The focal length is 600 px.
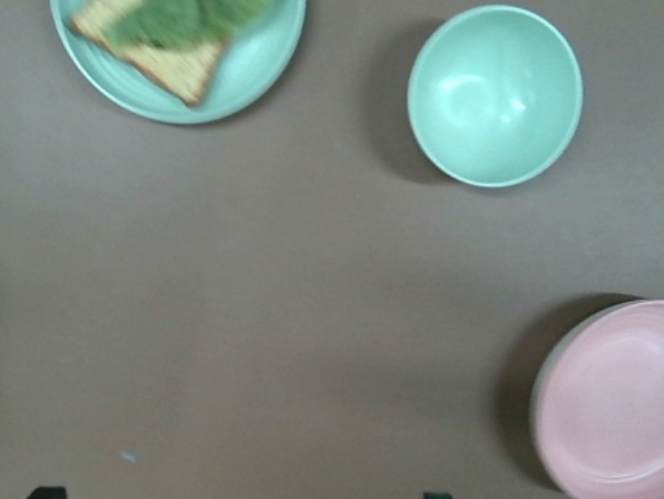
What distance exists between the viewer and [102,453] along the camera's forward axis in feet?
1.724

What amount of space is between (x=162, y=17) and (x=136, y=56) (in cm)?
3.7

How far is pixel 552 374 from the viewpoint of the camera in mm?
523

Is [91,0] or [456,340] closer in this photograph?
[91,0]

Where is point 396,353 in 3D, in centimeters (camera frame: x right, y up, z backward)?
(5.8, -9.5, -54.7)

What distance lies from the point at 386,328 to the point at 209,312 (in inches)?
6.31

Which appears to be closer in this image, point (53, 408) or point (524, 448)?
point (53, 408)

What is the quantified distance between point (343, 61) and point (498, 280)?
23.5cm

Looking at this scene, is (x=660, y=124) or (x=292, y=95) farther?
(x=660, y=124)

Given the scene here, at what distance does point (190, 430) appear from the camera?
533 mm

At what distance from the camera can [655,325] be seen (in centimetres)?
54.7

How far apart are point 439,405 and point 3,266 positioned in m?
0.412

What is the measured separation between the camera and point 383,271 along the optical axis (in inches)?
21.20

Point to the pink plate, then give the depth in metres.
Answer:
(644,403), 0.560 metres

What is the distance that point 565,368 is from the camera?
1.775 feet

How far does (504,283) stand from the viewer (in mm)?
552

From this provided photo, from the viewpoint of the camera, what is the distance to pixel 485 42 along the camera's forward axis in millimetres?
505

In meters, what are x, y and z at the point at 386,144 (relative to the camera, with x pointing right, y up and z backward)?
(0.046, 0.089, -0.528)
